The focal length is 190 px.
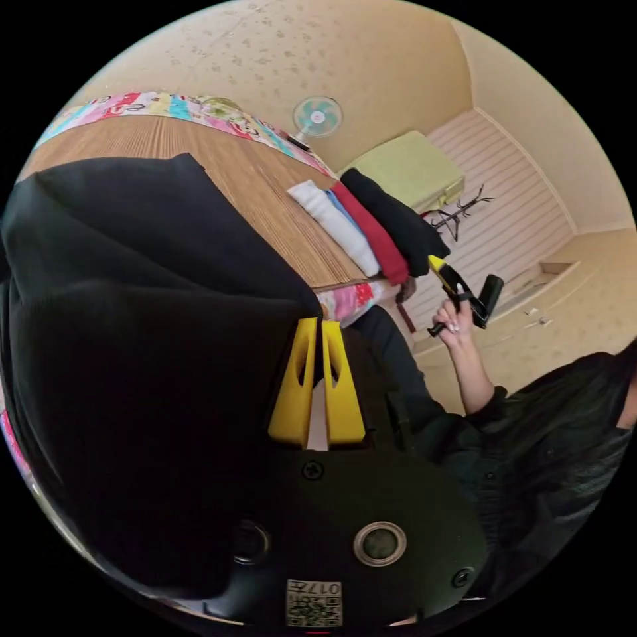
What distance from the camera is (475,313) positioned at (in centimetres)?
35.5

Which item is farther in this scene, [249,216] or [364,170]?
[364,170]

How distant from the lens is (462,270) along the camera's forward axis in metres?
2.17

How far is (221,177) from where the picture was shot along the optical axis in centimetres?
33.7

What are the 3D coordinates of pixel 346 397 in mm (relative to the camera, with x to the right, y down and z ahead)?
(10, 30, 75)

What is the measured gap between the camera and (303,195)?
527 mm

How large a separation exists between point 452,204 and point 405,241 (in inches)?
94.28

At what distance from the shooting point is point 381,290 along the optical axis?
67.6 centimetres

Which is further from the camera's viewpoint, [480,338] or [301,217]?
[480,338]

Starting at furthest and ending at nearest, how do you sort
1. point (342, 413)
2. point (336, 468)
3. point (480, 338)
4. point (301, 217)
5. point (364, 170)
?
point (364, 170), point (480, 338), point (301, 217), point (342, 413), point (336, 468)

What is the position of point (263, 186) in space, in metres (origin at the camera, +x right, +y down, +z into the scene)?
(-0.175, -0.418, 0.452)

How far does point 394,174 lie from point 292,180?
1.99 meters

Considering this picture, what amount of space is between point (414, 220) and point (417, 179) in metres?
1.99

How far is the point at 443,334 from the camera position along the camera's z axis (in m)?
0.39

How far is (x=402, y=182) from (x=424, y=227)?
1.94 meters

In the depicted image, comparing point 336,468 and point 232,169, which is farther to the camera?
point 232,169

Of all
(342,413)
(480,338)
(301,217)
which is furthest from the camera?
(480,338)

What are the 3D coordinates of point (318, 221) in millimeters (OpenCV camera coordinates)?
(-13, -345, 562)

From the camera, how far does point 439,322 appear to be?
38.8 cm

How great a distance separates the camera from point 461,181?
1516 mm

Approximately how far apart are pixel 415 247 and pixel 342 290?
329mm

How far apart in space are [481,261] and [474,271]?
0.18 metres

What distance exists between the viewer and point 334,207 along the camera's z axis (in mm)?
552
